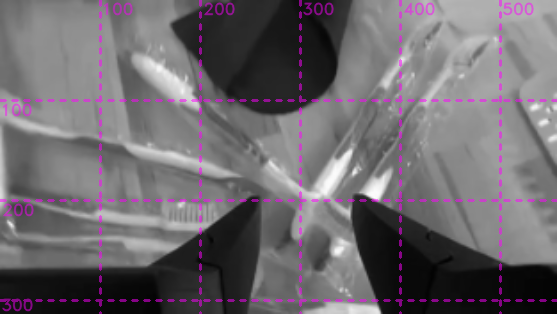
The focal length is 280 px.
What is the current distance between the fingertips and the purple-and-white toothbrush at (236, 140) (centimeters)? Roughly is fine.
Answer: 8
